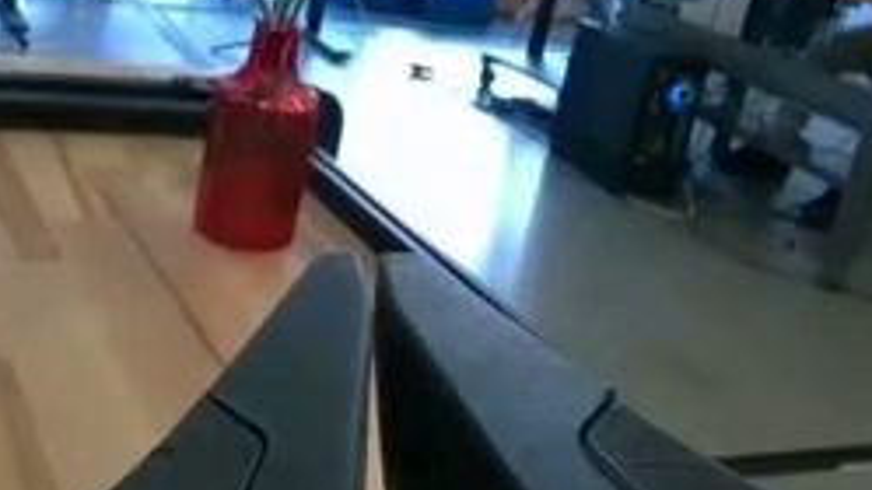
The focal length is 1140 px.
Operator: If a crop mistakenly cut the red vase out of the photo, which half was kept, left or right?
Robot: right
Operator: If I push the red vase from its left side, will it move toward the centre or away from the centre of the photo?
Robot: toward the centre
